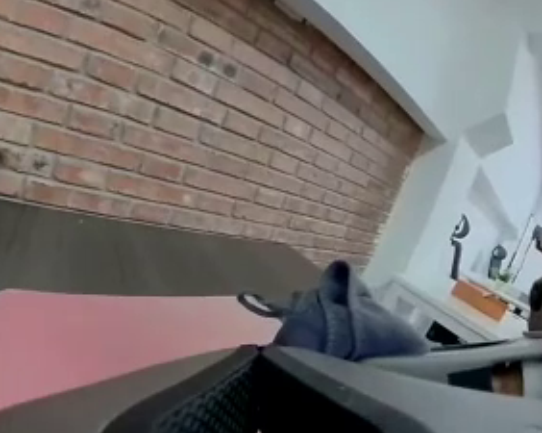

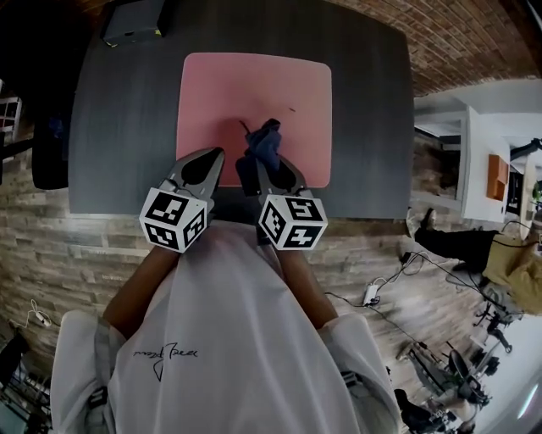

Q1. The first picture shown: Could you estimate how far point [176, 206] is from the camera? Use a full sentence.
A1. The range from the camera to point [176, 206] is 0.744 m.

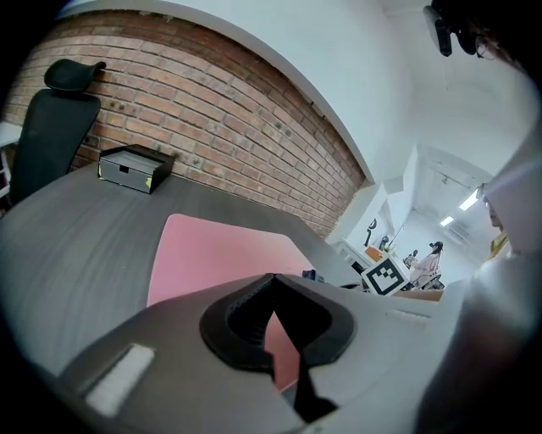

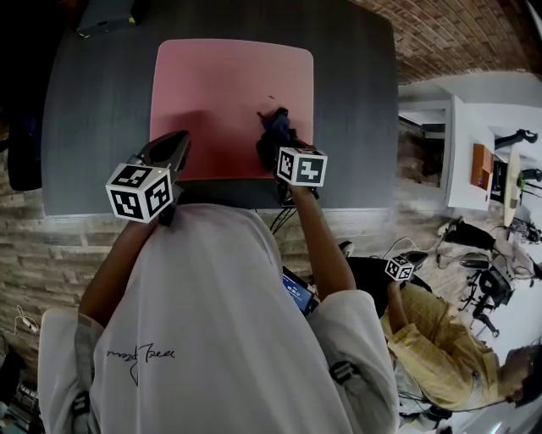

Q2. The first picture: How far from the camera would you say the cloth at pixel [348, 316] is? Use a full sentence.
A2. From where the picture was taken, the cloth at pixel [348, 316] is about 0.150 m away.

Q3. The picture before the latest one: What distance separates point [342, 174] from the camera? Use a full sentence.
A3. Looking through the camera, point [342, 174] is about 1.004 m away.

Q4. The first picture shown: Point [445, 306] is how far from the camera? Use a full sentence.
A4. From the lens, point [445, 306] is about 1.047 m away.

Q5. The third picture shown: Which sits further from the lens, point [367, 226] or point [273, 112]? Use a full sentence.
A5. Of point [273, 112] and point [367, 226], the one with the larger depth is point [367, 226].

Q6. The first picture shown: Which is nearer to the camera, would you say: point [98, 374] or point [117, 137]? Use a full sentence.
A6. The nearer to the camera, of point [98, 374] and point [117, 137], is point [98, 374].

